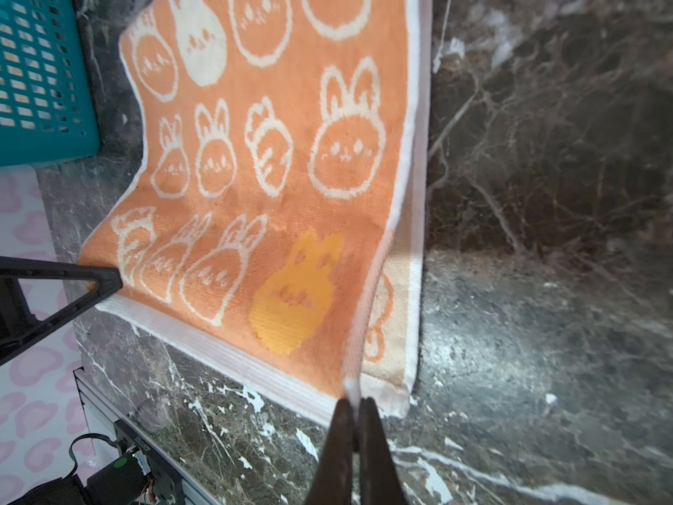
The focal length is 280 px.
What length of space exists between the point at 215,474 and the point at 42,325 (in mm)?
252

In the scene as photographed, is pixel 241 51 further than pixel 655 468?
Yes

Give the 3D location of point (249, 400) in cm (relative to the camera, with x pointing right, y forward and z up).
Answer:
(-8.1, 27.1, -12.9)

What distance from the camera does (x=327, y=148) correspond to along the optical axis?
0.509ft

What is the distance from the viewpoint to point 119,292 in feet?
0.759

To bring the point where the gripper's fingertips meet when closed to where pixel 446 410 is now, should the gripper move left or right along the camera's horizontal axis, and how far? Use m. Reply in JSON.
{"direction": "right", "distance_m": 0.057}

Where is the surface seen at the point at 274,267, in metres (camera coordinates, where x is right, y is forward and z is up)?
(-0.034, 0.158, -0.008)

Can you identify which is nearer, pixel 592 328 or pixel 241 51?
pixel 592 328

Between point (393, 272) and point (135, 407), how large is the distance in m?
0.516

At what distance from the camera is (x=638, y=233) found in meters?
0.097

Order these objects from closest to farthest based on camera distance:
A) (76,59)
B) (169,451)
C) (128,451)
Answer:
1. (76,59)
2. (169,451)
3. (128,451)

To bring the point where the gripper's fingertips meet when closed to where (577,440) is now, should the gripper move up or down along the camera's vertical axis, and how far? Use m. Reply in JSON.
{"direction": "down", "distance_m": 0.029}

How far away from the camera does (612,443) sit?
0.370ft

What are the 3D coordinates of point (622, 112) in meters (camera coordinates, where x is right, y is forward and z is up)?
(0.102, 0.094, 0.046)

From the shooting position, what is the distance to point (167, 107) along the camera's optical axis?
0.233 m

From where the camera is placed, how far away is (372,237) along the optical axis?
5.47 inches

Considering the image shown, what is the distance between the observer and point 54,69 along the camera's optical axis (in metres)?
0.301

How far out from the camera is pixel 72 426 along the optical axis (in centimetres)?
65.2

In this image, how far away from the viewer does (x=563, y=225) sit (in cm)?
10.9

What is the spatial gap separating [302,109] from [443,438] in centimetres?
19.4

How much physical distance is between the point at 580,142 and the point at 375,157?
0.083 m

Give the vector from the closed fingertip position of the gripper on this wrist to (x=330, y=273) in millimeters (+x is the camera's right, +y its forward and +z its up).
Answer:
(-7, 44, 41)

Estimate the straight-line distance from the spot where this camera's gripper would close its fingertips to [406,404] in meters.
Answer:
0.087

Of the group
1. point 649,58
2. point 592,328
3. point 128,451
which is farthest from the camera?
point 128,451

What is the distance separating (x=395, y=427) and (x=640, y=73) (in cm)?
19.6

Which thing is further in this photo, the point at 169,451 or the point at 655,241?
the point at 169,451

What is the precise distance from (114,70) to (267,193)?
0.247 metres
